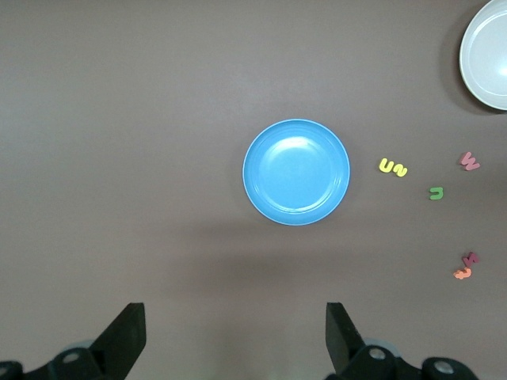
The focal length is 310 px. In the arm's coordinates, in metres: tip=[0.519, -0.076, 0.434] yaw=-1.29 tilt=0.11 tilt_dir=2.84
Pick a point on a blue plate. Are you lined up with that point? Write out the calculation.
Blue plate: pixel (296, 165)
Going straight down, the gripper lands at: (263, 186)
Error right in the picture ≈ 0.062 m
Error up in the picture ≈ 0.037 m
Picture right, in the arm's axes = (cos(yaw), sin(yaw)) = (cos(-1.29), sin(-1.29)) = (0.277, -0.961)
Picture up, in the arm's axes = (-sin(yaw), cos(yaw)) = (0.961, 0.277)
Move = error right · picture right + error up · picture up = 0.062 · (0.277, -0.961) + 0.037 · (0.961, 0.277) = (0.053, -0.049) m
New position = tip + move = (0.519, -0.076) + (0.053, -0.049) = (0.572, -0.125) m
Length of the move = √(0.053² + (-0.049)²) = 0.072 m
Lined up (within 0.02 m)? 0.072 ≥ 0.02, so no
